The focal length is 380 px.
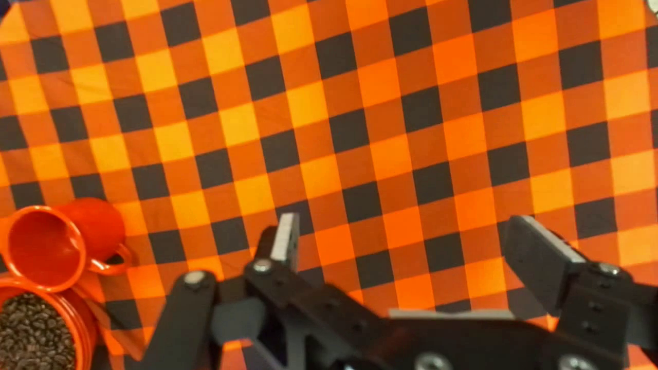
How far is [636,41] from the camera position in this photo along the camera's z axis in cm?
37.3

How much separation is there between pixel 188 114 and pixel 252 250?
0.17m

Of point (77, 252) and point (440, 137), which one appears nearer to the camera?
point (440, 137)

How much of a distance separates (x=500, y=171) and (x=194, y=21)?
369 mm

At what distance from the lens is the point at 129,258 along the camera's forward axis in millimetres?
450

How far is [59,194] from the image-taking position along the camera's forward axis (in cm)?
46.1

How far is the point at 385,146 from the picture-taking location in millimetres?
412

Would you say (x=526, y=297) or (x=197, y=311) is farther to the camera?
(x=526, y=297)

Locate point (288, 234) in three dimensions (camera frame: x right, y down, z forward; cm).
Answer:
(-1.5, 1.8, 13.7)

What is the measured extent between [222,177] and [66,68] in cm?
21.8

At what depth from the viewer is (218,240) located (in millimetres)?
451

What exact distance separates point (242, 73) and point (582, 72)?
1.157ft

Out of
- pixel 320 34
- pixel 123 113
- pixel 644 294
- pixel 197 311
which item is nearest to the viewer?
pixel 197 311

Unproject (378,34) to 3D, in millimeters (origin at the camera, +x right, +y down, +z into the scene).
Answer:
(51, -159, 394)

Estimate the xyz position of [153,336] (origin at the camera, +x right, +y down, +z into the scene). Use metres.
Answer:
(-0.040, 0.034, 0.086)

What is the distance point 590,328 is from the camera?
86 millimetres

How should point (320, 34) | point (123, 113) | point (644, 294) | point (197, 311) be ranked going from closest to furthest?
point (197, 311), point (644, 294), point (320, 34), point (123, 113)

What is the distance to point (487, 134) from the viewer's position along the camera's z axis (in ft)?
1.31

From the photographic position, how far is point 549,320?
425mm

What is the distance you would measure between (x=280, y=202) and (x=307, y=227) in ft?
0.14

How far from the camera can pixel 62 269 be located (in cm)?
42.9

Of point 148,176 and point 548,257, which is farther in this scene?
point 148,176

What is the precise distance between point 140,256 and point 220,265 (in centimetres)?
10.2
